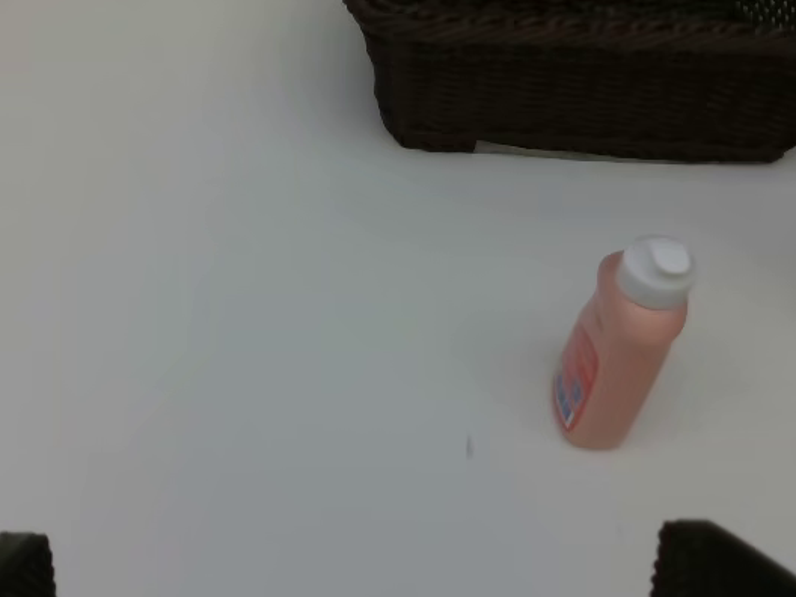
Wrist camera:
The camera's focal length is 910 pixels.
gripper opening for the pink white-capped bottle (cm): 4
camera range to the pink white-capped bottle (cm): 35
